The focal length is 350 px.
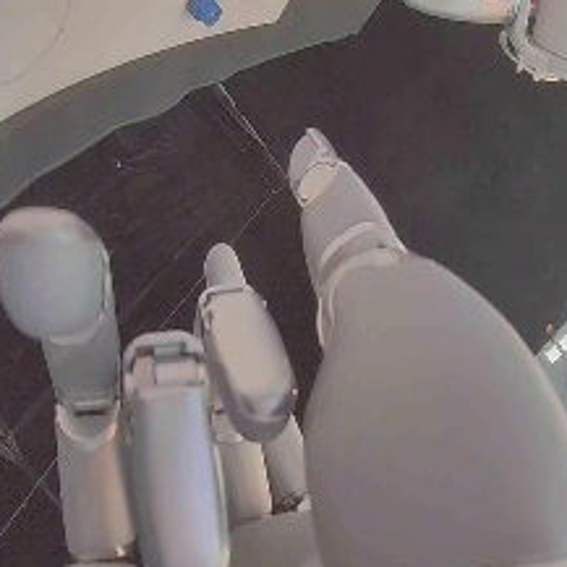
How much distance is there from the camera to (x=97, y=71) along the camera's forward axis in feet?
0.714

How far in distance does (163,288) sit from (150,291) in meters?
0.030

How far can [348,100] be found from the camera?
928mm

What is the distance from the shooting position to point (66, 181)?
26.63 inches

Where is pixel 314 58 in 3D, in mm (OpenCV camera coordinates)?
(75, -499, 911)

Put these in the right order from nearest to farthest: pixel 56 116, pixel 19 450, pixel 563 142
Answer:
pixel 56 116, pixel 19 450, pixel 563 142

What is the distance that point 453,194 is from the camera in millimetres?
932

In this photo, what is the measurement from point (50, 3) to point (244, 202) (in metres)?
0.788

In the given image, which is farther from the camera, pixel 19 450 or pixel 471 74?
pixel 471 74

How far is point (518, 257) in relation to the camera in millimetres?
923

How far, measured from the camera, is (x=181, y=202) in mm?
835

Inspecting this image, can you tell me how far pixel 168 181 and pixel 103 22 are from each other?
0.653 meters

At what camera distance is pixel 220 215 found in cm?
89.1

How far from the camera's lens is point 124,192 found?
2.472ft

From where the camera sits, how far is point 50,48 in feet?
0.550

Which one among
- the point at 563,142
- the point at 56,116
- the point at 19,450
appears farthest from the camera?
the point at 563,142

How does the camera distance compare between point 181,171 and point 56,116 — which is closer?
point 56,116

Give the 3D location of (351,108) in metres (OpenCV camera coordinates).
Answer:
(0.181, -0.393, 0.934)

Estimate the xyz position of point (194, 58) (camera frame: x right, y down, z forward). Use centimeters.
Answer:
(-8.9, -17.2, 31.6)

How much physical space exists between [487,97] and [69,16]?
1.015 meters

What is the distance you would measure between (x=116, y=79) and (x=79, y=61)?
4.9 cm

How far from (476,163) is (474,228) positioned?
0.155 m

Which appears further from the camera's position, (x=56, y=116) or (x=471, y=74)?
(x=471, y=74)
